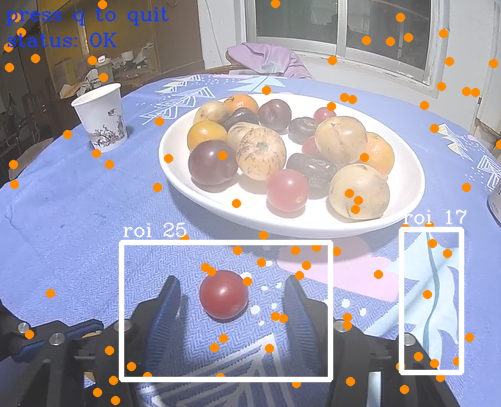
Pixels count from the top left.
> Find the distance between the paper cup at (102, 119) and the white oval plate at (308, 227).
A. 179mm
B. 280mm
B.
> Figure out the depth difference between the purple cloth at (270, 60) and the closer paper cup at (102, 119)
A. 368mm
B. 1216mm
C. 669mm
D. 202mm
C.
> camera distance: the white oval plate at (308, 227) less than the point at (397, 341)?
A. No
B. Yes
A.
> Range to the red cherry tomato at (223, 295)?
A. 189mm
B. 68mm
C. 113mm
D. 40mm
C.
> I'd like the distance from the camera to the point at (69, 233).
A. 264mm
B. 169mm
B.
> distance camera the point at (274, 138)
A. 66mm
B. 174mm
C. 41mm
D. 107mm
B.
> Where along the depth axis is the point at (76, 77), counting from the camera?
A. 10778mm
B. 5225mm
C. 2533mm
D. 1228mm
D.
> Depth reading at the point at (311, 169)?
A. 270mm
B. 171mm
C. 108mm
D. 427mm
B.
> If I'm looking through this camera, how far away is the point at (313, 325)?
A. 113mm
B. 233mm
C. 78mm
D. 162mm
C.
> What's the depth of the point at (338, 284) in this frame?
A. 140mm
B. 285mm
A.
